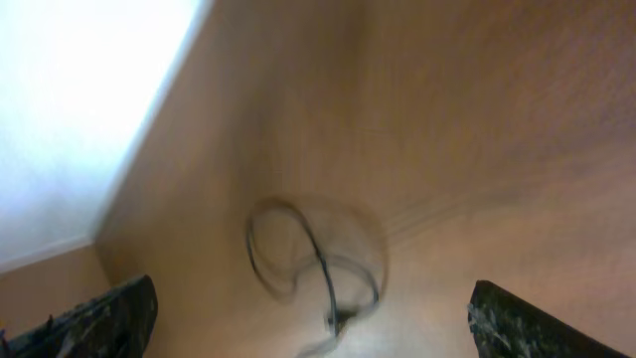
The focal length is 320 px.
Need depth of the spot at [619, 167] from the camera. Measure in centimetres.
23.1 cm

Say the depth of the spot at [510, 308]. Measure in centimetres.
7.6 cm

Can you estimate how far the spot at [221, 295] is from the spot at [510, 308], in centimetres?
62.2 cm

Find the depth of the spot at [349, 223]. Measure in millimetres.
392 mm

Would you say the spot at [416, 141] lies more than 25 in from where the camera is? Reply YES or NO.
NO

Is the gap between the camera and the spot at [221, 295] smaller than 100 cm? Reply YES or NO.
YES

